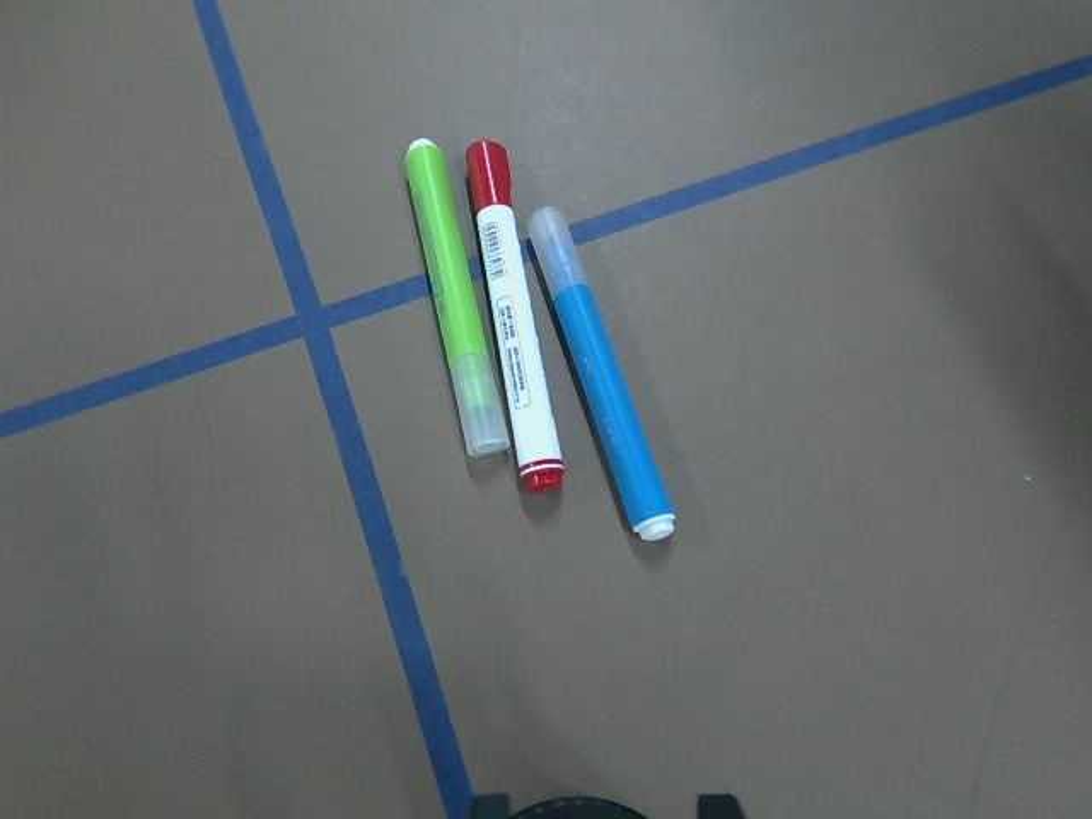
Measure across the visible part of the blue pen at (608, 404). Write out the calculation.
Real size ≈ 13.4 cm
Edges: (537, 212), (659, 538)
Size in pixels = √((659 − 537)² + (538 − 212)²) = 348 px
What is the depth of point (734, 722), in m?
0.26
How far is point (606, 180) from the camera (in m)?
0.33
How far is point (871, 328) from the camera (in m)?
0.31
